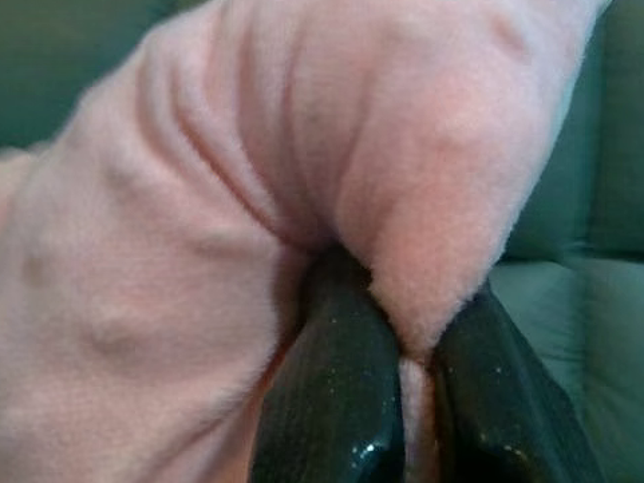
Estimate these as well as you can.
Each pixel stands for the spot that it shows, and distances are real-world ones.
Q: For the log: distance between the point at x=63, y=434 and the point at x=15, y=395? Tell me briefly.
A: Just about 0.01 meters.
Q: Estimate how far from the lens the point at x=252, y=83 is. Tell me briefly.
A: I'd estimate 0.10 meters.
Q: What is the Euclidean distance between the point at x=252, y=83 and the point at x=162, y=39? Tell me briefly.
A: About 0.03 meters.
